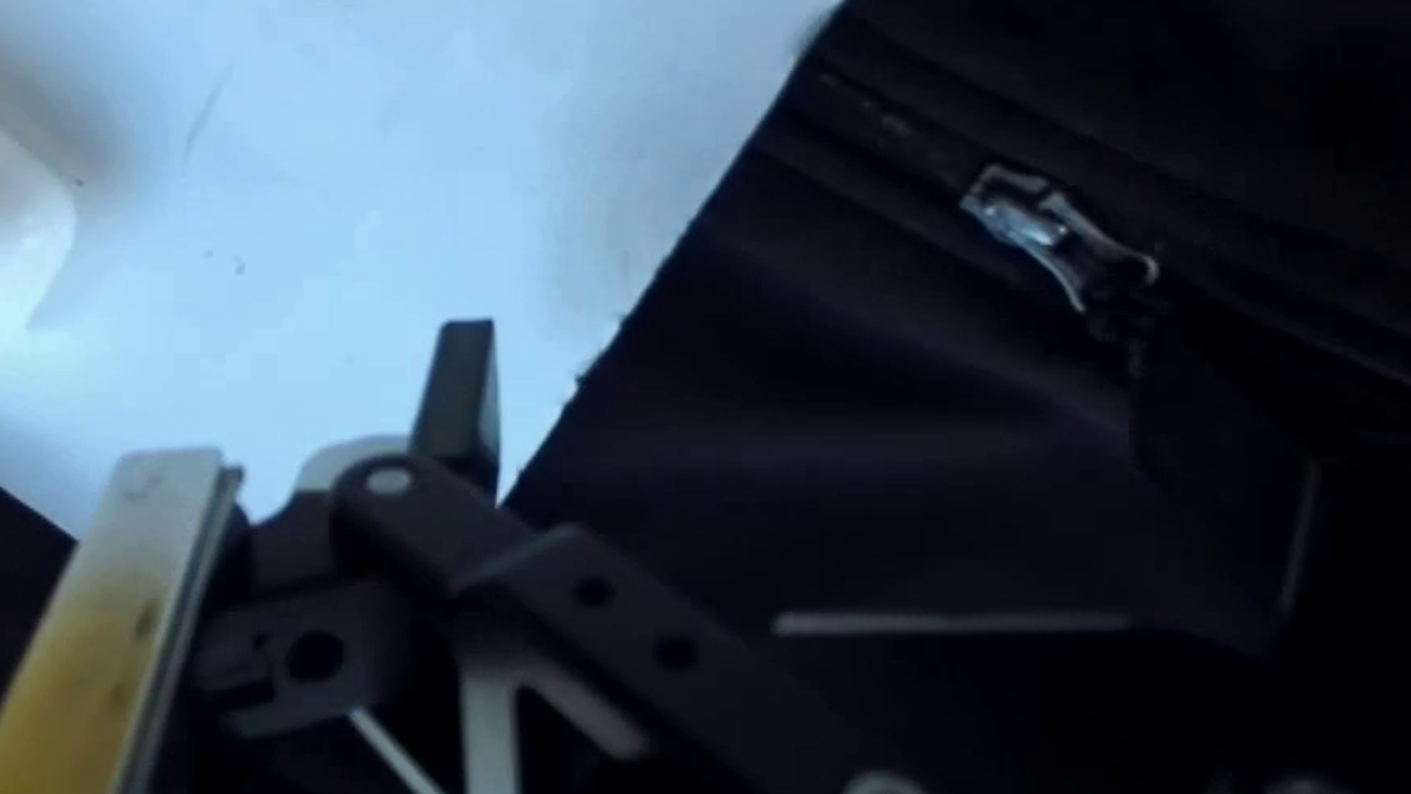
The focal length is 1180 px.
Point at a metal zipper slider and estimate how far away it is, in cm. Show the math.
Location: (1018, 202)
Opposite edges: (976, 182), (1123, 290)
Apparent size = √((1123 - 976)² + (290 - 182)²) = 182 px
True size ≈ 2.6 cm
Depth = focal length · true size / apparent size = 1180 · 2.6 / 182 = 16.9 cm
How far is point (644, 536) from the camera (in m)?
0.198
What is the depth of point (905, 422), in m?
0.182
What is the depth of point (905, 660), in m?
0.092
